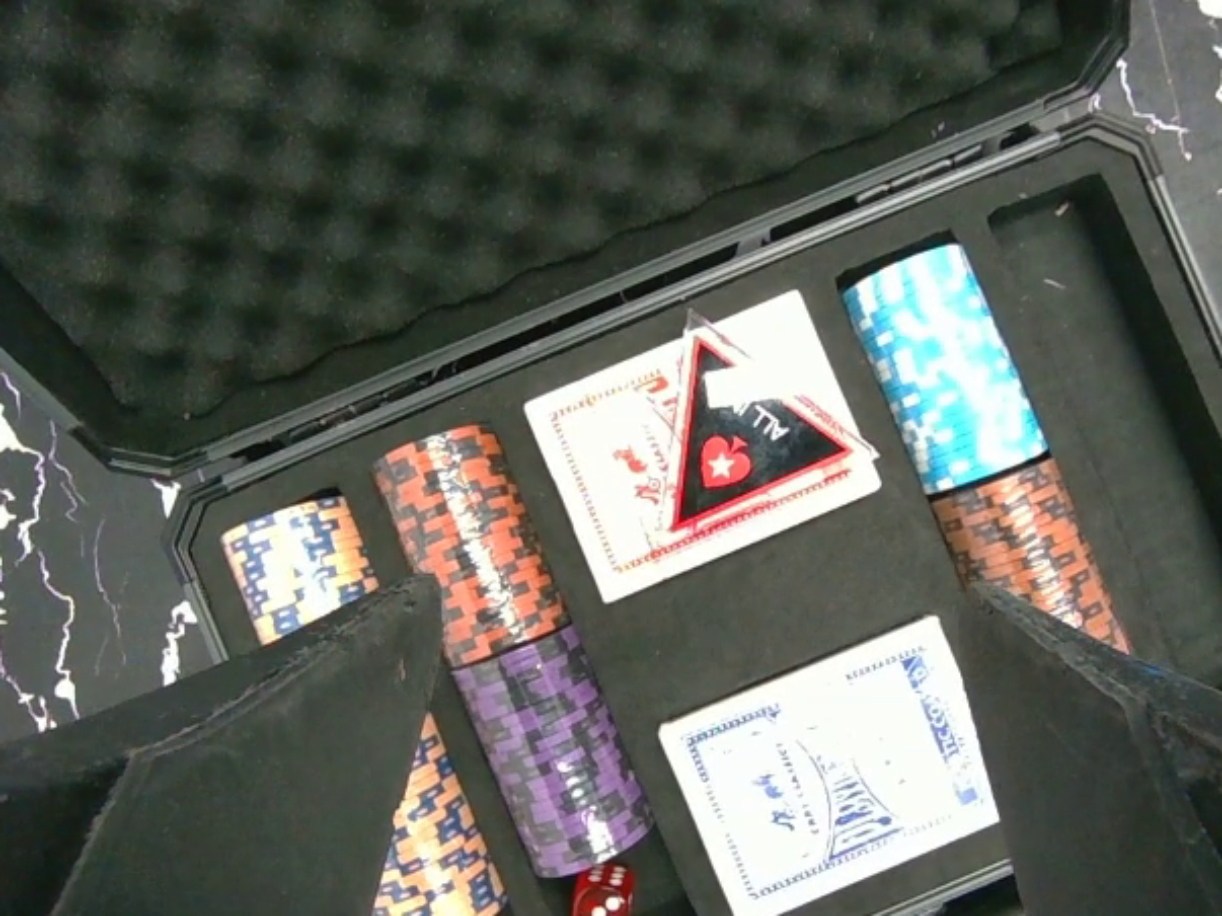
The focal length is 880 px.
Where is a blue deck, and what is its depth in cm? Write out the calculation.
Location: (829, 771)
Edges: (795, 671), (879, 873)
Size in pixels = √((879 - 795)² + (873 - 671)²) = 219 px
Physical size ≈ 6.6 cm
Depth = focal length · physical size / size in pixels = 880 · 6.6 / 219 = 26.5 cm
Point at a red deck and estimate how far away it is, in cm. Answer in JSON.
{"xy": [621, 507], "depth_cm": 26.2}
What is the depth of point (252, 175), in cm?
23.9
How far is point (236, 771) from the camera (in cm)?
8.5
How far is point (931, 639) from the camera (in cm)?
26.2
